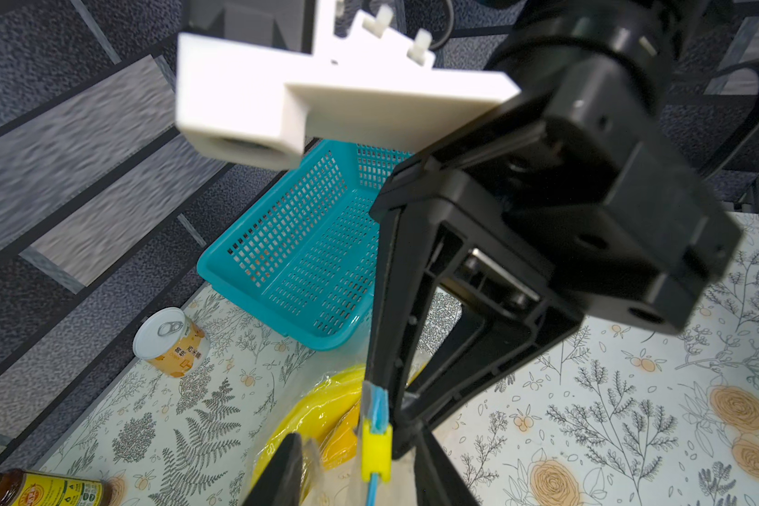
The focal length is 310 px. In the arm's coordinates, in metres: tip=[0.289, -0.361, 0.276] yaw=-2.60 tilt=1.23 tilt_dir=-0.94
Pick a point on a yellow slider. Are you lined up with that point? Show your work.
Yellow slider: at (375, 451)
Where the gripper would land if lowered straight down: (356, 448)
Error right in the picture: about 0.006 m
Error up in the picture: about -0.001 m
Picture right, in the arm's axes = (cos(yaw), sin(yaw)) = (cos(-2.60), sin(-2.60)) = (-0.857, -0.516)
Picture up, in the arm's axes = (-sin(yaw), cos(yaw)) = (0.516, -0.857)
Move = error right * picture right + error up * picture up = 0.006 * (-0.857, -0.516) + (-0.001) * (0.516, -0.857) = (-0.006, -0.002) m
New position = tip + move = (0.289, -0.361) + (-0.006, -0.002) = (0.283, -0.363) m
Length of the move = sqrt((-0.006)^2 + (-0.002)^2) = 0.006 m
Lined up (within 0.02 m)? 0.006 < 0.02, so yes
